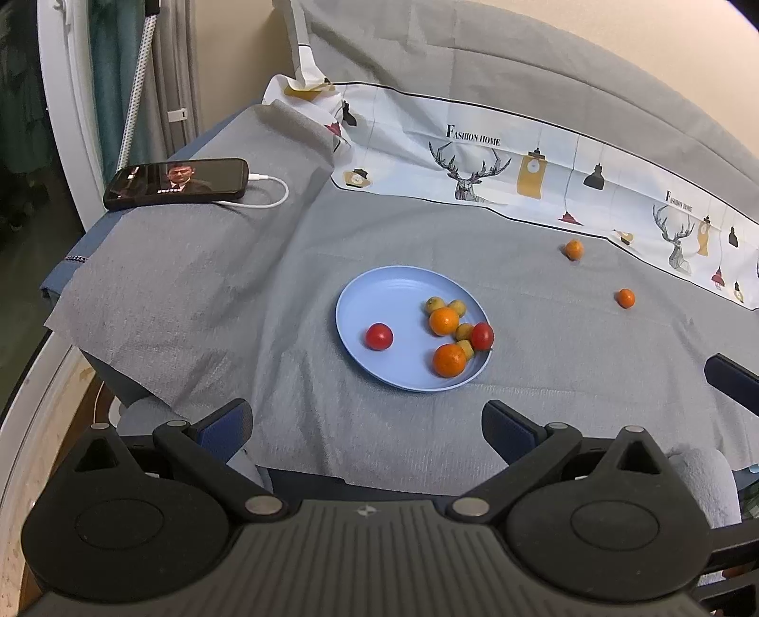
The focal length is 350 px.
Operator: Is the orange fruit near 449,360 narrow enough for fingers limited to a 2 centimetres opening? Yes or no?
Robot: no
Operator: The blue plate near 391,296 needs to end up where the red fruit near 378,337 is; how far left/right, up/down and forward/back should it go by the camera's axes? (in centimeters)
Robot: 1.9 left; 5.0 down; 6.7 back
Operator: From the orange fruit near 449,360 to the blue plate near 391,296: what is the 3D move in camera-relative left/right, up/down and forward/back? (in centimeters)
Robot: 6.0 left; 7.6 up; 8.6 forward
